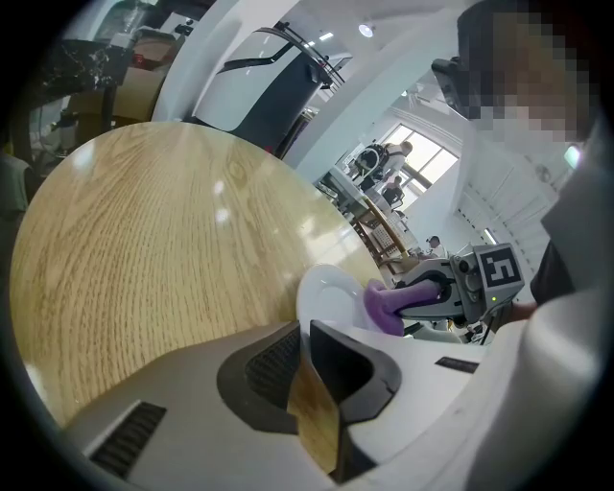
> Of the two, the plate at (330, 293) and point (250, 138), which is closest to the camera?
plate at (330, 293)
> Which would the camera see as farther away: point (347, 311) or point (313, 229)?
point (313, 229)
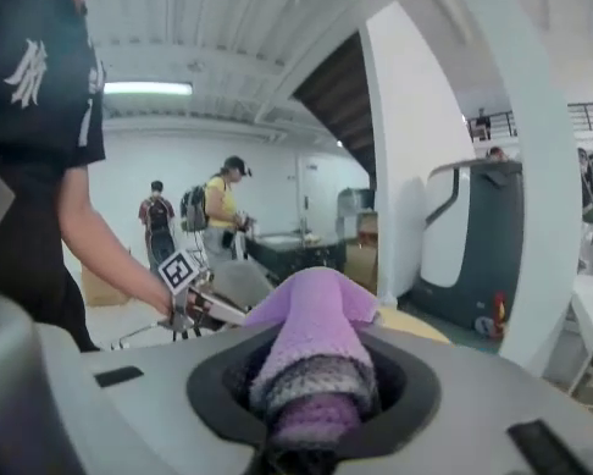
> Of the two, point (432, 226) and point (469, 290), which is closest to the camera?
point (469, 290)
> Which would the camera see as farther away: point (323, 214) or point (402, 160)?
point (323, 214)
